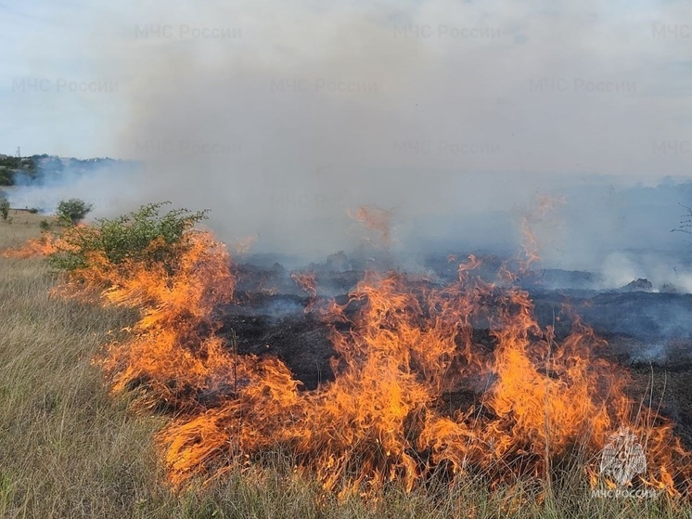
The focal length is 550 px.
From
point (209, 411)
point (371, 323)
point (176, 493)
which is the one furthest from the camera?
point (371, 323)

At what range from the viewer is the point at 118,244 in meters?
9.30

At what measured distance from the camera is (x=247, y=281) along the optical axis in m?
9.77

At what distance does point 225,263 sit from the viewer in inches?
366

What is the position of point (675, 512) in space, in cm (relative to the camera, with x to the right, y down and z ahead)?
(188, 144, 314)

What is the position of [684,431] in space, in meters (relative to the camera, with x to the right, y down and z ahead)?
(2.53, 1.29, 4.13)

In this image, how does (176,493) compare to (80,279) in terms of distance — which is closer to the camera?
(176,493)

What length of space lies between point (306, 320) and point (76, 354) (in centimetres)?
255

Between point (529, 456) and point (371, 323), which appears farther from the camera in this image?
point (371, 323)

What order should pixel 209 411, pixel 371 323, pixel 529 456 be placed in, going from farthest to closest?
1. pixel 371 323
2. pixel 209 411
3. pixel 529 456

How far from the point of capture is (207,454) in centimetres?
392

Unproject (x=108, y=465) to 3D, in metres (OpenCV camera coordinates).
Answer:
(-1.47, 1.28, 3.43)

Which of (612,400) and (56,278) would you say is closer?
(612,400)

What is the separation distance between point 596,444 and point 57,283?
28.5 ft

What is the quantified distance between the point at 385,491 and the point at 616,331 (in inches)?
185

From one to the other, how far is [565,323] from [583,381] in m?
2.63

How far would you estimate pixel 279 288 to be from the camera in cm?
970

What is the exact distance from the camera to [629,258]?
13703mm

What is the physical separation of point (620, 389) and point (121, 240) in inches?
306

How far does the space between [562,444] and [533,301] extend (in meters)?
4.55

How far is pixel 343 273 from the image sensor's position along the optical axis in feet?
35.8

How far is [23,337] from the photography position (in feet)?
18.9

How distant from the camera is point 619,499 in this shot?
3.27m
